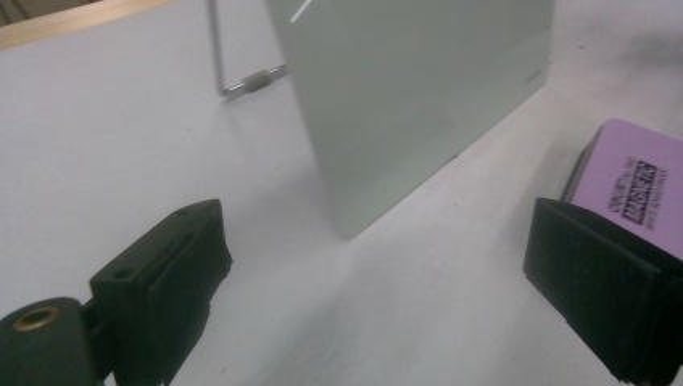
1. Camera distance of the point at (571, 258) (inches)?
About 3.1 in from the camera.
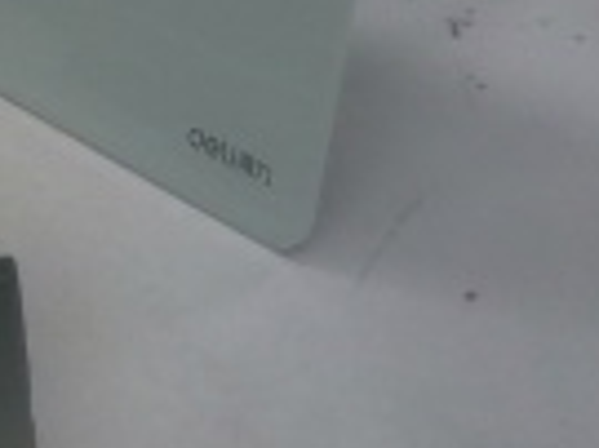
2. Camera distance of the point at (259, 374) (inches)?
About 6.5 in from the camera.
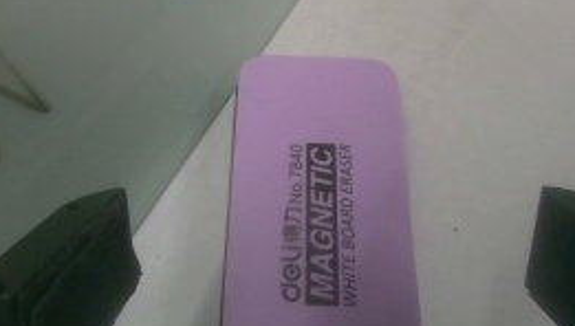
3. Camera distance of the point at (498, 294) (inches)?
About 6.0 in from the camera.
